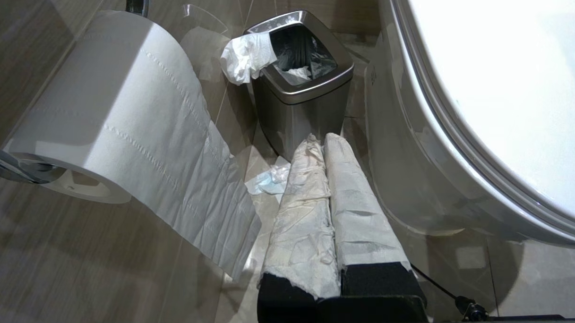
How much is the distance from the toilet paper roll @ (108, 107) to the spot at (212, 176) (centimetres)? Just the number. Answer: 13.1
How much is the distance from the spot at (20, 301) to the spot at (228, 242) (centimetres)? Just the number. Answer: 17.7
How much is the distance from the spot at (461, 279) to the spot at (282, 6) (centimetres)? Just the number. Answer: 93.3
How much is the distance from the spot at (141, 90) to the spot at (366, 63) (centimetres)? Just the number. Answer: 95.7
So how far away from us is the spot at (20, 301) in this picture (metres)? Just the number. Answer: 0.212
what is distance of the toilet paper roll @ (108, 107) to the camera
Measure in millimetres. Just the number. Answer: 153
